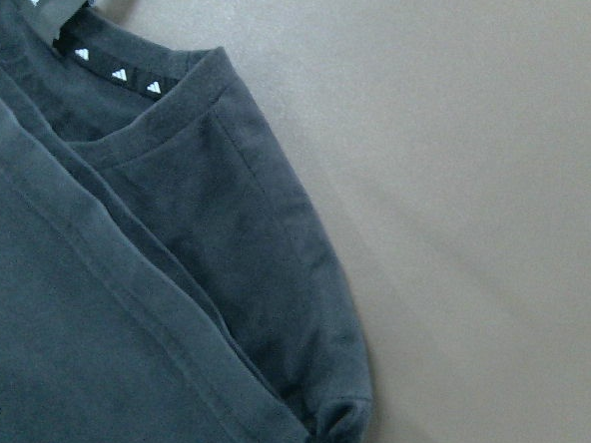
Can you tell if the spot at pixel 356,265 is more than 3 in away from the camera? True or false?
True
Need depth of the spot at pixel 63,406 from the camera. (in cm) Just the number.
18.0
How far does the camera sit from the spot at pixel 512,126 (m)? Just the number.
0.181
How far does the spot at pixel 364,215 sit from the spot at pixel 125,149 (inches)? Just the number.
4.1
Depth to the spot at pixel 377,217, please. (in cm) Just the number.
18.4
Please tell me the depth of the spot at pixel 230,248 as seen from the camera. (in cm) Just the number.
18.5
